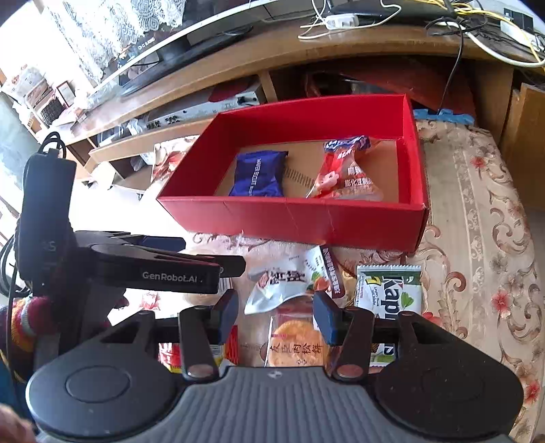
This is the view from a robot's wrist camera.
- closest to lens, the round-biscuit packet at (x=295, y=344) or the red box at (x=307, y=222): The round-biscuit packet
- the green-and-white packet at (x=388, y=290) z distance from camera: 7.4 in
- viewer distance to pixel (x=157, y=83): 18.5 in
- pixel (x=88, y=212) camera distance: 45.0 in
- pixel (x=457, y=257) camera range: 7.7 in
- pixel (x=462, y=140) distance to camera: 9.9 in
